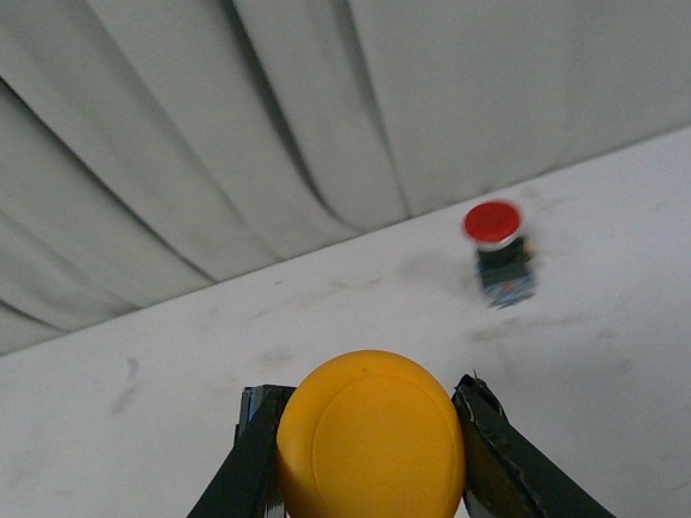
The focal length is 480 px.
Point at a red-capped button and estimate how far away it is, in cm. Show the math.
Position in the image: (491, 223)
Edges: (464, 223), (520, 223)
Size in the image = 520 - 464 = 56 px
Physical size ≈ 3.6 cm
Depth = focal length · physical size / size in the image = 480 · 3.6 / 56 = 30.9 cm
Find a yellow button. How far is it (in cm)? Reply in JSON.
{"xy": [372, 469], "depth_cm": 8.2}
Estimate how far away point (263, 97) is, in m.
0.347
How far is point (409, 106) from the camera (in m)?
0.354
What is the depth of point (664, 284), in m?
0.315
